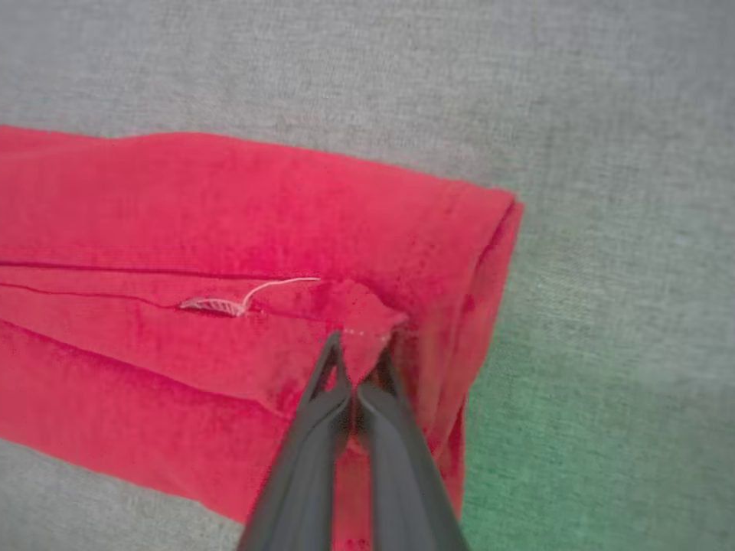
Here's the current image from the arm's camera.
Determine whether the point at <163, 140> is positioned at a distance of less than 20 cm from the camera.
yep

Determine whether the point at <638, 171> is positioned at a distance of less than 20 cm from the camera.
yep

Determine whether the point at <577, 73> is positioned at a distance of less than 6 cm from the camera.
nope

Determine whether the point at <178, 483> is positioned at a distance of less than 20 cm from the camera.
yep

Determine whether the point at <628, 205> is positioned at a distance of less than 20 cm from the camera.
yep

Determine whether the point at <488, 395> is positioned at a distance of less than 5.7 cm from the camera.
nope

